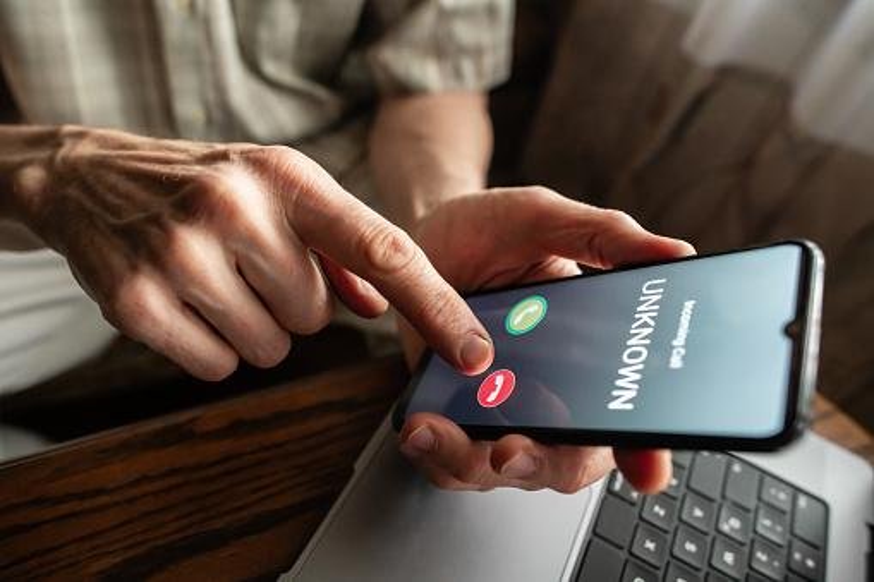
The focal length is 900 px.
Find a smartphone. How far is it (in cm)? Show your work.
Location: (644, 354)
Opposite edges: (400, 399), (816, 330)
Span in the image = √((816 − 400)² + (399 − 330)²) = 422 px
Real span ≈ 15.0 cm
Depth = focal length × real span / span in the image = 900 × 15.0 / 422 = 32.0 cm
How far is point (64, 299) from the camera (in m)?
0.474
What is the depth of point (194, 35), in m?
0.470
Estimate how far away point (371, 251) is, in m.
0.318
